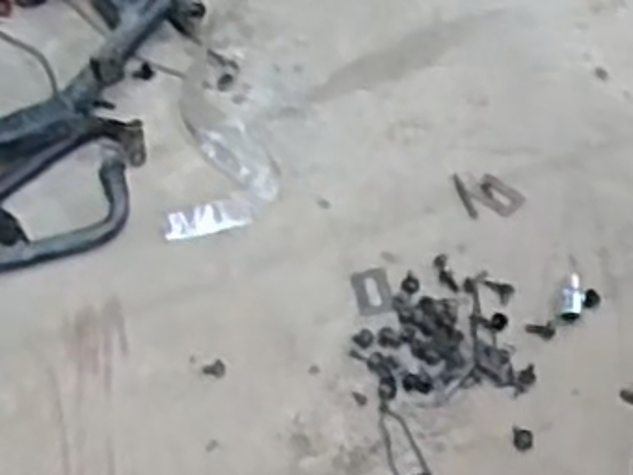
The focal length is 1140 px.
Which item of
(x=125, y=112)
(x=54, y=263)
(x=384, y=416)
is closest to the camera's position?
(x=384, y=416)

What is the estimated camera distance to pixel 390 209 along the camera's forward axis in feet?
3.170

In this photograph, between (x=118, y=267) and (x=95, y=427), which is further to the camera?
(x=118, y=267)

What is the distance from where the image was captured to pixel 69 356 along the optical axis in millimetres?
884

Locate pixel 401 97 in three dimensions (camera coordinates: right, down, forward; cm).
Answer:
(7.8, -12.7, 105.2)

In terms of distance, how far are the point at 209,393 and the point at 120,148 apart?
236mm

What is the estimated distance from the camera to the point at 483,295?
35.75 inches

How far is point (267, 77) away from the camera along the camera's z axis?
3.494ft

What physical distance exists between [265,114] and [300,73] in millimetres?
60

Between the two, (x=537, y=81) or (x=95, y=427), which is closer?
(x=95, y=427)

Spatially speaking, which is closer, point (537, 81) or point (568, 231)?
point (568, 231)

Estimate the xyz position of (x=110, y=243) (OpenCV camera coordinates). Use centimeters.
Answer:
(-16.4, 0.5, 94.7)

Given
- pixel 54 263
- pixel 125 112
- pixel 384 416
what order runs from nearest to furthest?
pixel 384 416
pixel 54 263
pixel 125 112

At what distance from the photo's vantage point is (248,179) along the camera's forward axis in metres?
0.988

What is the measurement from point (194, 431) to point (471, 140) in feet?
1.198

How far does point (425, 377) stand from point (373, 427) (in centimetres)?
5.8

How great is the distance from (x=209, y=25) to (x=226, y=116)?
0.105 metres

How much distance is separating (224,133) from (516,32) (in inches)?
11.99

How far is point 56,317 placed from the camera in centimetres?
90.1

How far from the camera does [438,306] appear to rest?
0.900 meters

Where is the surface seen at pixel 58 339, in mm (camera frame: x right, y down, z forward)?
(-193, 78, 890)

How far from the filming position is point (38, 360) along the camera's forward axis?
2.891 feet

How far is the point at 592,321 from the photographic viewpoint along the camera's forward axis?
883 mm
